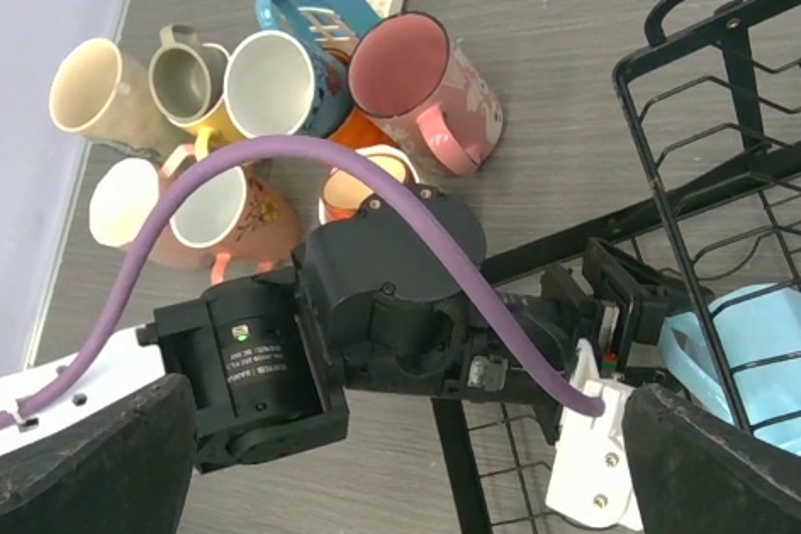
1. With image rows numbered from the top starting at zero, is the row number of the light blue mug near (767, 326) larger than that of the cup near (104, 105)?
yes
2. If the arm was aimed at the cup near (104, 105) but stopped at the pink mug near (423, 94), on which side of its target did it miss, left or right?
right
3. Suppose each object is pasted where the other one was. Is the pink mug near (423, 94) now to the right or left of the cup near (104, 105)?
left
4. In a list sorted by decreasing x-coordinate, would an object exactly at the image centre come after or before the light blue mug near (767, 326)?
after
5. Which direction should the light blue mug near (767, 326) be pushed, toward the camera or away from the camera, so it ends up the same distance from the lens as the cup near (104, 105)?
away from the camera
